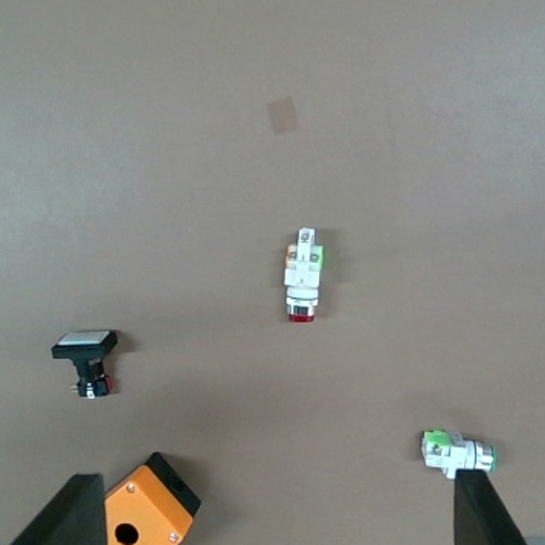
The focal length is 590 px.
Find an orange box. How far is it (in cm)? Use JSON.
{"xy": [141, 521], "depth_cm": 51.4}
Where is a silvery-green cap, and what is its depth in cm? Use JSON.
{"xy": [457, 455], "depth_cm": 52.0}
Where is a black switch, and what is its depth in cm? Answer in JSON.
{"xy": [84, 354], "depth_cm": 53.5}
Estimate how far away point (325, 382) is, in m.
0.557
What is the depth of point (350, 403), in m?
0.558
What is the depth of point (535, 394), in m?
0.545
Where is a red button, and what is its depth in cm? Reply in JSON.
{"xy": [303, 278], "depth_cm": 51.3}
